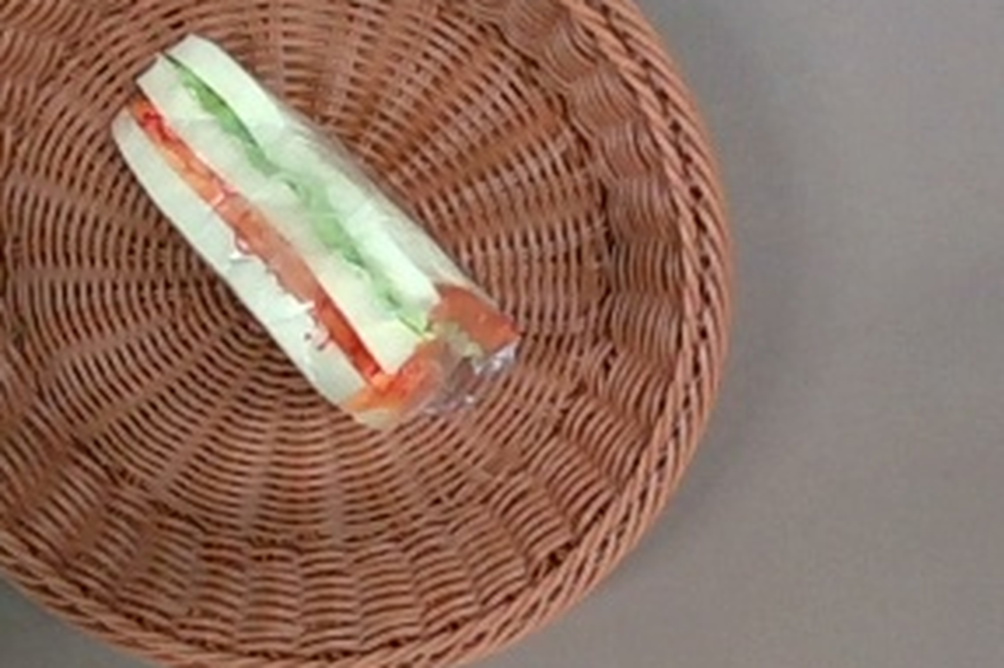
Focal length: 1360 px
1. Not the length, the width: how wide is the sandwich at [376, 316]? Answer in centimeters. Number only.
5.1
